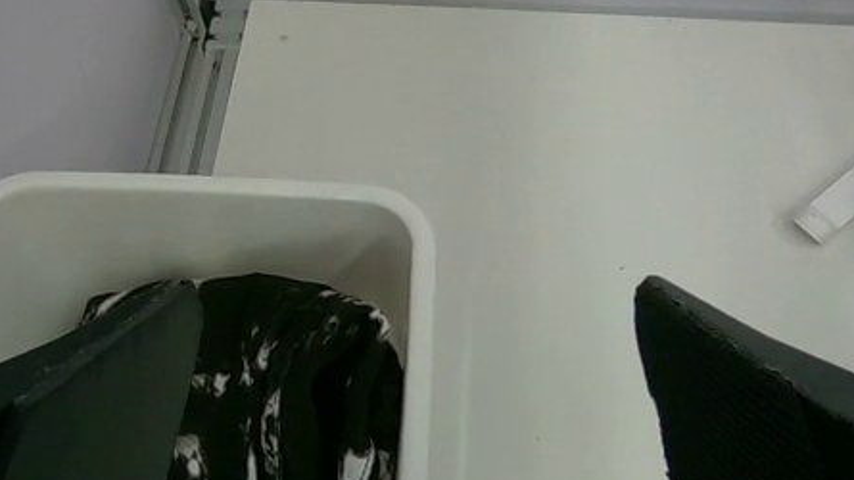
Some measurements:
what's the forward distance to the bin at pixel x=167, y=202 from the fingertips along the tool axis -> 20.1 cm
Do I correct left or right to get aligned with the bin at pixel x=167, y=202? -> left
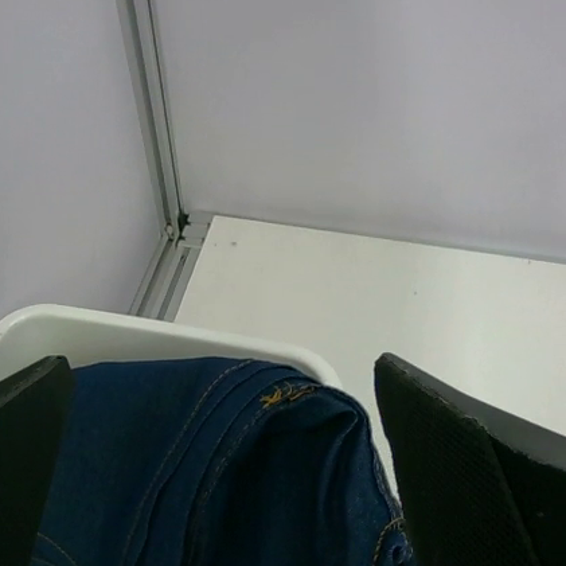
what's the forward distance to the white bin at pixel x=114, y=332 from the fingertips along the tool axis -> 16.8 cm
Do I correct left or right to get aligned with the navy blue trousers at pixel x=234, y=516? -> right
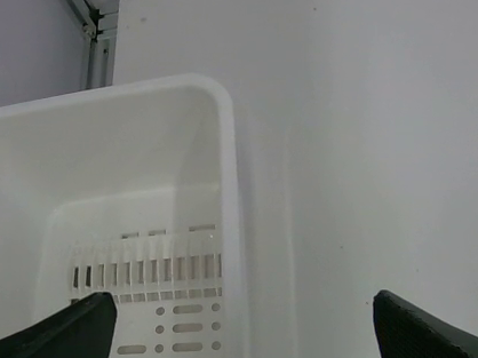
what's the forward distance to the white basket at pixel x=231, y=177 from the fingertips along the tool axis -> 15.6 cm
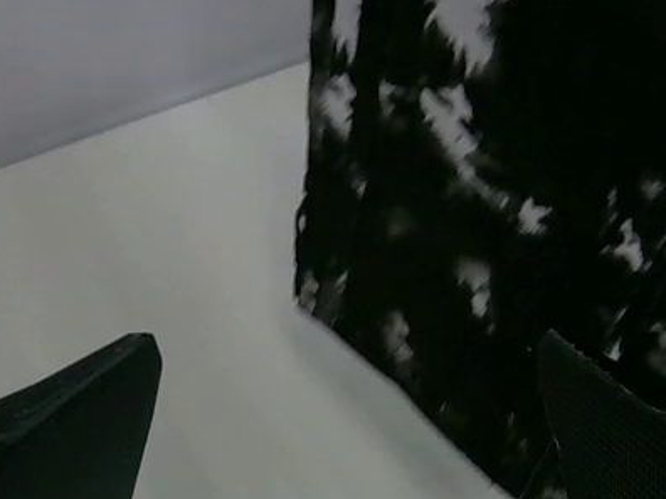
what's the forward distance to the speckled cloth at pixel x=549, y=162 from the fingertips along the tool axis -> 11.0 cm
